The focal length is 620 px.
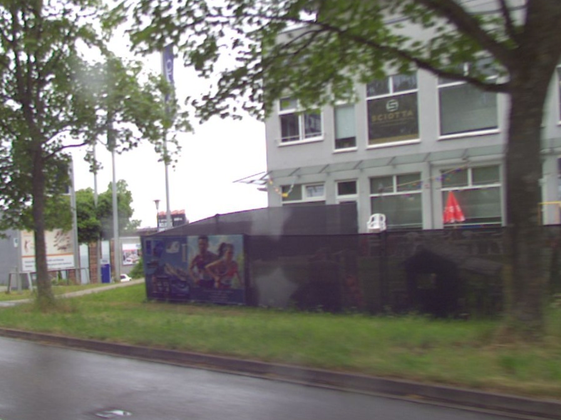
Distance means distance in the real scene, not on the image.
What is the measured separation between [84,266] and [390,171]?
1202 cm

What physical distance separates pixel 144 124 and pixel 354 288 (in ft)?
18.5

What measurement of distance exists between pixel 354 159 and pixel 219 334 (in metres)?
16.6

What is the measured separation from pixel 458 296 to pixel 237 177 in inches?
558

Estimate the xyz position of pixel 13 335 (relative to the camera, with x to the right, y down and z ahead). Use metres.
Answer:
(-4.86, 2.23, 10.71)

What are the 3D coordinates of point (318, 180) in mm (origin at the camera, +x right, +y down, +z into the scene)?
(1403, -1103, 25291)

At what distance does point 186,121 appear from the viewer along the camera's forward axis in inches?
513

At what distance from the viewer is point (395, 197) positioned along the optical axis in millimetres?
24125

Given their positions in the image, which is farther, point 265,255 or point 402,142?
point 402,142

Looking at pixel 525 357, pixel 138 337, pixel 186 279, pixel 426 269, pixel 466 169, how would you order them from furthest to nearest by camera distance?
pixel 466 169
pixel 186 279
pixel 426 269
pixel 138 337
pixel 525 357

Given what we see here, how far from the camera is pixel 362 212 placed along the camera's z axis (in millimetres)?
24407

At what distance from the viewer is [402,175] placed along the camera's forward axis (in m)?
24.0

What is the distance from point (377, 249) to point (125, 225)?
15.4 metres

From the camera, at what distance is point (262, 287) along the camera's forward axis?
15107 mm

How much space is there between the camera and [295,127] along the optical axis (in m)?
28.3

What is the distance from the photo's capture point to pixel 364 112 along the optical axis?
2454 cm

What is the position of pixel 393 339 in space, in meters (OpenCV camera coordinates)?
(1.39, 1.58, 8.10)

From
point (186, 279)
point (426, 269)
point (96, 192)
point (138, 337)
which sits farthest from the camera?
point (96, 192)

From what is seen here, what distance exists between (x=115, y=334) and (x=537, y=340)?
5.76 meters

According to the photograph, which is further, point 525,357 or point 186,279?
point 186,279

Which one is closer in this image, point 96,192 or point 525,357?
point 525,357

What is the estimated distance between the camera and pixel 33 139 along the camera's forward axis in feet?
43.8

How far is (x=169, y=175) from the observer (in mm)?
22760
